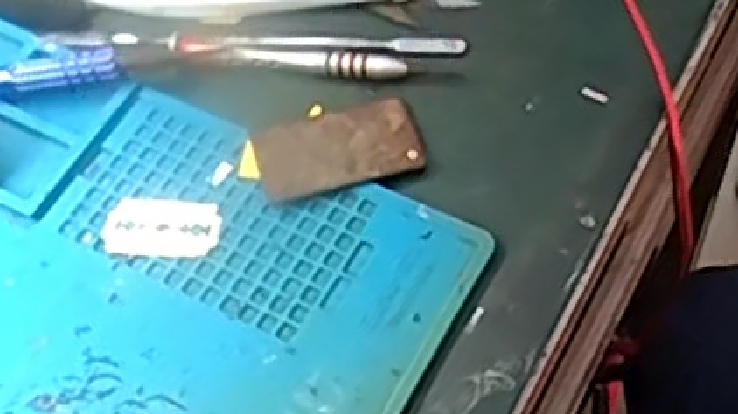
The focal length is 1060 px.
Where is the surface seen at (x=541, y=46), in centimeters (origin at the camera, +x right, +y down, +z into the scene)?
(7.0, -6.5, 43.1)

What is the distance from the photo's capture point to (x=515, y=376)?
1.172 feet

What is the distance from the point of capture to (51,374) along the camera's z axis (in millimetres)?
382

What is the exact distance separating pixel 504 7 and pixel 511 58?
0.03m

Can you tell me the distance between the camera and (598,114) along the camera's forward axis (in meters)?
0.41

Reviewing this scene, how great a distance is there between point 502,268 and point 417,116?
0.08 m

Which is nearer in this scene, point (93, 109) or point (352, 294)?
point (352, 294)

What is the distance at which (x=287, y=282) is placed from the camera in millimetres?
389

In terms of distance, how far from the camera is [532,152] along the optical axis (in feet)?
1.33

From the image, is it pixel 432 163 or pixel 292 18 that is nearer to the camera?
pixel 432 163

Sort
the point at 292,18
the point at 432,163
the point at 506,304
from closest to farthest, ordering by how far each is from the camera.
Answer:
the point at 506,304, the point at 432,163, the point at 292,18

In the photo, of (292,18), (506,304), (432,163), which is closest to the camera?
(506,304)

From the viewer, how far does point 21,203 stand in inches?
16.49

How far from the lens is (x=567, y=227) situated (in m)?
0.39

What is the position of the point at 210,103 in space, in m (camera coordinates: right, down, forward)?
(-0.061, -0.040, 0.431)

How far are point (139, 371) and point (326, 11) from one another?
16.7cm

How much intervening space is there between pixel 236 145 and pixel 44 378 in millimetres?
111

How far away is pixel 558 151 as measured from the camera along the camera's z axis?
1.328ft

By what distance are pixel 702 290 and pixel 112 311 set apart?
17.03 inches

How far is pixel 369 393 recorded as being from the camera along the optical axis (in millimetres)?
360

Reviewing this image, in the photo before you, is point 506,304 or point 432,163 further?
point 432,163

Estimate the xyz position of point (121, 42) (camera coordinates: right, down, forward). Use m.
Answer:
(-0.099, -0.066, 0.455)

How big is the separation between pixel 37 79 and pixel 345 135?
12.2 centimetres
